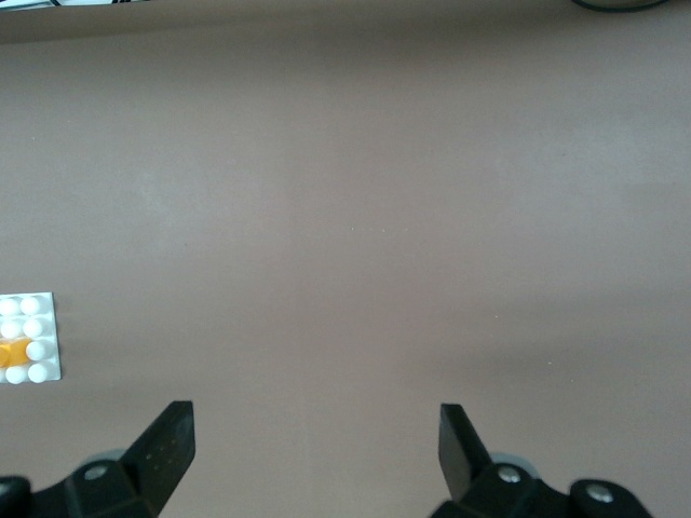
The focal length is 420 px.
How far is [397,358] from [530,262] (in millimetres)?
227

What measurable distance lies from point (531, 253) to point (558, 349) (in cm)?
14.0

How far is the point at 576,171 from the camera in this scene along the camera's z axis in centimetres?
56.5

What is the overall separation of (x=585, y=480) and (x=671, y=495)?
0.682 meters

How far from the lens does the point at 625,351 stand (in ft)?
1.892

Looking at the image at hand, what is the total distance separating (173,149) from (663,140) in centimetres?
66.7

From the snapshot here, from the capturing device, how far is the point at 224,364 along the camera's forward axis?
592mm

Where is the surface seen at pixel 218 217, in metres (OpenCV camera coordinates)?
(-0.180, -0.060, 0.580)

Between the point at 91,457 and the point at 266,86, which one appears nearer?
the point at 266,86

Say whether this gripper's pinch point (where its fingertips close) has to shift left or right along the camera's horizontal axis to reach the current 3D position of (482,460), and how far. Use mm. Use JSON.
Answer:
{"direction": "right", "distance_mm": 47}

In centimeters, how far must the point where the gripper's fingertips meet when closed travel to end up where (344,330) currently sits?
42.2

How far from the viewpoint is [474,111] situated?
563mm

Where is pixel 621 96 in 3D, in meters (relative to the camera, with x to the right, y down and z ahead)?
(0.367, -0.221, 0.556)

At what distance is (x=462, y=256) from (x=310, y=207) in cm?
22.0

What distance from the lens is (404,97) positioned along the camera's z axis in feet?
1.851

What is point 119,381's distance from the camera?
0.597 m

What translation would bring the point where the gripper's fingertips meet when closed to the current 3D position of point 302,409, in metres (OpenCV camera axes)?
(-0.054, 0.152, 0.430)

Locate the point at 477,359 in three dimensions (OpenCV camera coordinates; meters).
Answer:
(0.181, 0.139, 0.584)

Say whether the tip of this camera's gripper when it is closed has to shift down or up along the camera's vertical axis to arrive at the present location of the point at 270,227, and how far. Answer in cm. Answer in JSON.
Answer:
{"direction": "up", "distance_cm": 10.6}

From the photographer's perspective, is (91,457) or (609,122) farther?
(91,457)

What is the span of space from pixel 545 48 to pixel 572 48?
1.41 inches

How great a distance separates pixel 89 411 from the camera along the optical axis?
1.970 ft

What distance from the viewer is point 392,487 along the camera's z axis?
1.961 feet

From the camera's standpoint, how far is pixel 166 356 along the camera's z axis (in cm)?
59.3
